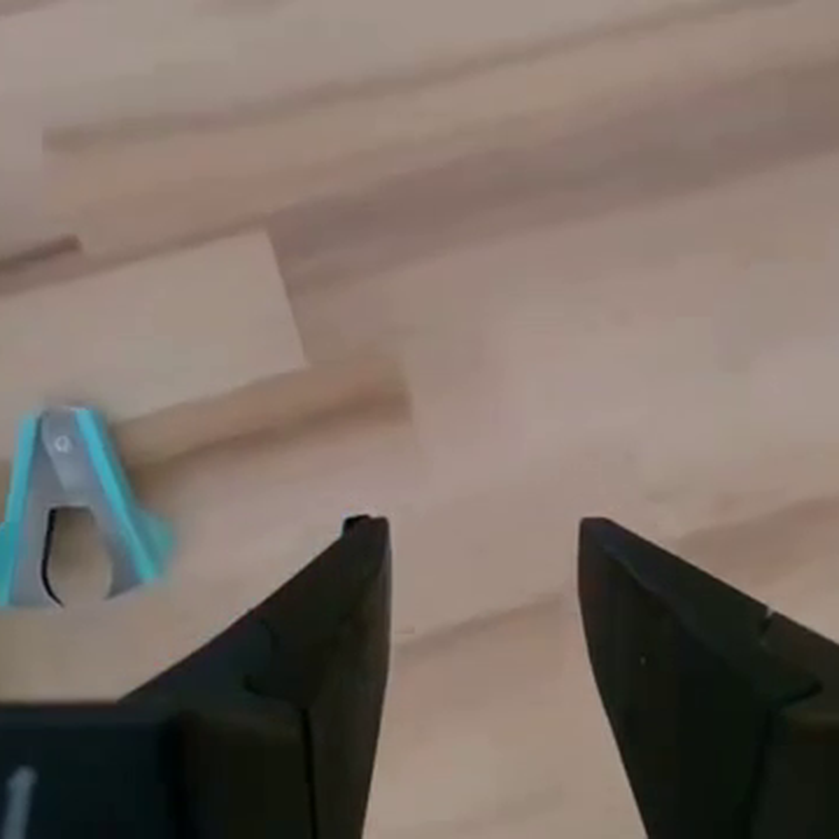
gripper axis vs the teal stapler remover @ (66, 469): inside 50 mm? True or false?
False
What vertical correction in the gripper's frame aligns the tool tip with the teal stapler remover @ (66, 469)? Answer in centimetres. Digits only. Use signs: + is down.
2.6
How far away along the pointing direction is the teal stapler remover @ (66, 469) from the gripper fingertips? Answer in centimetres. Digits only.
9.3
